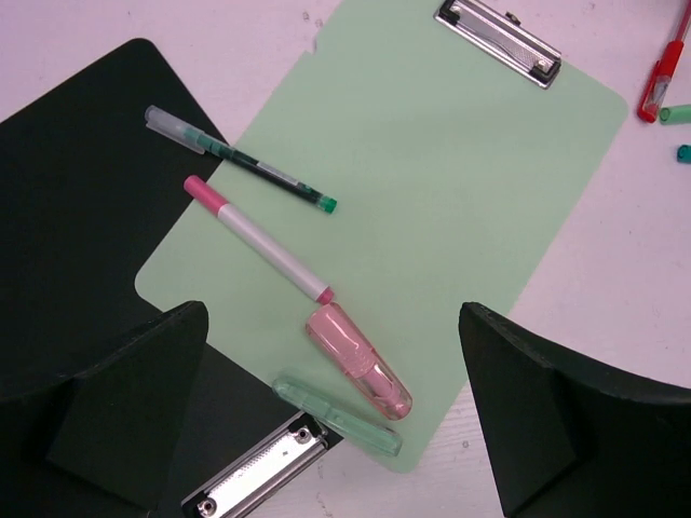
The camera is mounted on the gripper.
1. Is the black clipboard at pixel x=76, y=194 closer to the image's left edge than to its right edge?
yes
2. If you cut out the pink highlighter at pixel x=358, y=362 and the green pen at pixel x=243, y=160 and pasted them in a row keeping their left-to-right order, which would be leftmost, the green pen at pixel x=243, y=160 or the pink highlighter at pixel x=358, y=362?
the green pen
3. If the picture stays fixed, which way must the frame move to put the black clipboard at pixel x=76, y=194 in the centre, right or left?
left
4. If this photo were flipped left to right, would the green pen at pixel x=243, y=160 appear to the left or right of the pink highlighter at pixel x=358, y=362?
right
